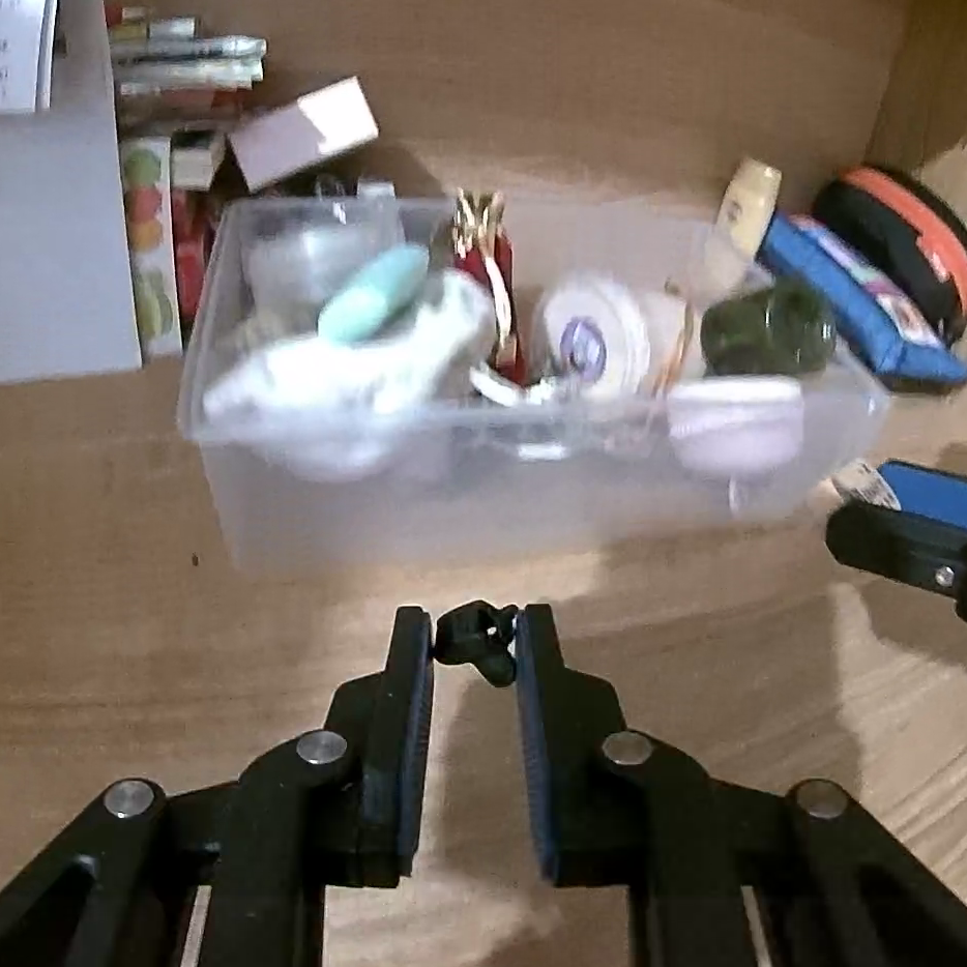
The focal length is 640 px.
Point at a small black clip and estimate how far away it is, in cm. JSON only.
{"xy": [475, 637], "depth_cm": 11.5}
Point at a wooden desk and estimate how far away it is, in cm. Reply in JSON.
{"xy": [63, 676], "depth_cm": 16.4}
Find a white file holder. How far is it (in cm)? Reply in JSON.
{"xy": [1, 239], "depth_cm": 21.0}
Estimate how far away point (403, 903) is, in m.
0.139
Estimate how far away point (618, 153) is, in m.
0.403
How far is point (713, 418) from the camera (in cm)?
20.0
